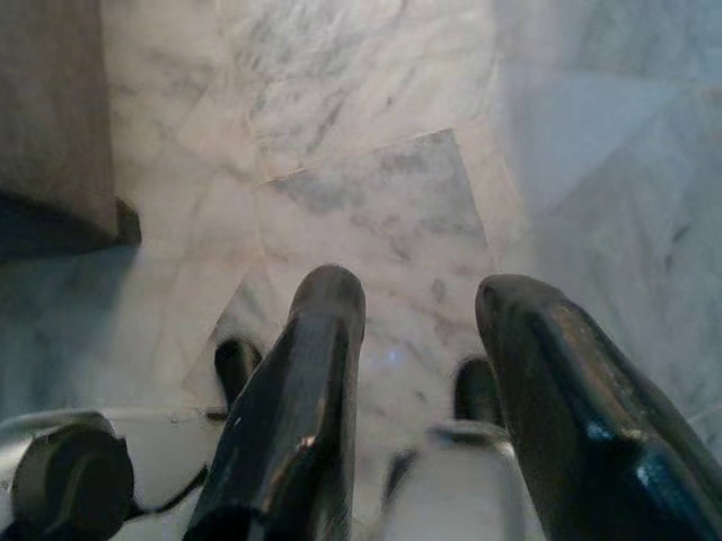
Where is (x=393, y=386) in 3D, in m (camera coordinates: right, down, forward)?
(0.046, 0.168, 0.646)

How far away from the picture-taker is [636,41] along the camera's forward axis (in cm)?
63.4

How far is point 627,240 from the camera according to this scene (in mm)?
621

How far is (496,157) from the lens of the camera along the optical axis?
648mm

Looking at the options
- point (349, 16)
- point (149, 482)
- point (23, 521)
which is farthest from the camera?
point (349, 16)

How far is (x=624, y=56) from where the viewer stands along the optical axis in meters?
0.635

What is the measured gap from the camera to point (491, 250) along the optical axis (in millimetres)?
641

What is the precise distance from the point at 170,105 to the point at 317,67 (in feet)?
0.802

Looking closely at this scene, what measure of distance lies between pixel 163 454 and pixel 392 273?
380mm

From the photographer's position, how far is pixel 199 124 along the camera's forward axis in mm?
711

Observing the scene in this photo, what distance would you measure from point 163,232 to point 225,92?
240mm

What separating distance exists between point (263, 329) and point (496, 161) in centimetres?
41.9

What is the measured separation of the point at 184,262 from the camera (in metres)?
0.695

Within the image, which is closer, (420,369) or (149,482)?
(149,482)

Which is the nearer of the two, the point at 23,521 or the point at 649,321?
the point at 23,521

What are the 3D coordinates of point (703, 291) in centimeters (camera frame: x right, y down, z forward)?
(46.0, 3.1, 60.5)

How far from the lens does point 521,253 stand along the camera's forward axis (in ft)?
2.085

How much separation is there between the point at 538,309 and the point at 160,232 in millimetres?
716

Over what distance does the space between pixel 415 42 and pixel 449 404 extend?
534 mm

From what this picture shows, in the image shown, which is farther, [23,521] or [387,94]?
[387,94]

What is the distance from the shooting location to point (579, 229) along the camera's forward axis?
2.064 feet

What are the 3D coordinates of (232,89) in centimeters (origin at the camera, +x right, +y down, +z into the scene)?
(-20.1, -28.1, 70.9)

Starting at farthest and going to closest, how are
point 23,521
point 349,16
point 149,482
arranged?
point 349,16
point 149,482
point 23,521
